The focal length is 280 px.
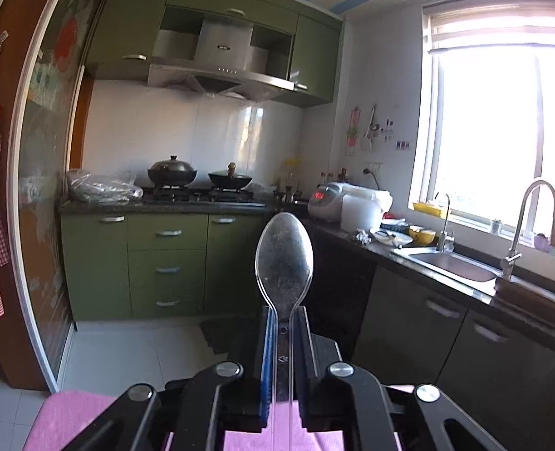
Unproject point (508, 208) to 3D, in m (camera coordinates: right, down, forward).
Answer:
(1.144, -0.111, 1.039)

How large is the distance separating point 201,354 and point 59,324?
844mm

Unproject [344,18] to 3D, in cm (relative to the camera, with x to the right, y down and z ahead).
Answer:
(53.2, -170.8, 177.5)

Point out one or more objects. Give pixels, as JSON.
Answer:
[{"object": "clear plastic spoon", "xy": [283, 260]}]

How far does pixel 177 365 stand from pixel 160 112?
1665mm

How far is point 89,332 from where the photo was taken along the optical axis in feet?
4.46

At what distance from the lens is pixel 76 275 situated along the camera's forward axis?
4.201ft

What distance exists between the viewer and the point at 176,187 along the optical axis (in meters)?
1.78

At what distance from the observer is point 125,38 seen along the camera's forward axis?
1.23m

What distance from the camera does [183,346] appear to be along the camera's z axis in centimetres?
146.4

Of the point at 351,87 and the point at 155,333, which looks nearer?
the point at 155,333

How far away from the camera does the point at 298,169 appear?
90.64 inches

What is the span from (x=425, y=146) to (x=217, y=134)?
146.2 cm

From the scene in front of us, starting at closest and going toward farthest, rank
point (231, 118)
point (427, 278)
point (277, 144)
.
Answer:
point (427, 278), point (231, 118), point (277, 144)

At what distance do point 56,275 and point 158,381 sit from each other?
31.19 inches

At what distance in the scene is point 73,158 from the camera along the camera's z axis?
145.8cm

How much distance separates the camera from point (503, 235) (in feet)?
3.24
